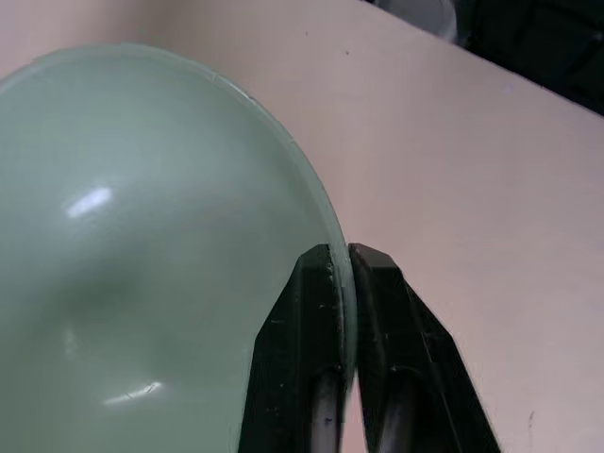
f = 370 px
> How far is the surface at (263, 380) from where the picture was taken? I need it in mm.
62 millimetres
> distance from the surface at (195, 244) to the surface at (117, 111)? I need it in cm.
4.9 centimetres
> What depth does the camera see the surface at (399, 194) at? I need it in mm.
184 millimetres
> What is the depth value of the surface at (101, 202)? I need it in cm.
13.3 centimetres
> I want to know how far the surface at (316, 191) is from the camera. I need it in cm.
9.5 centimetres
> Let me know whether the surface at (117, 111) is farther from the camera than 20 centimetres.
No
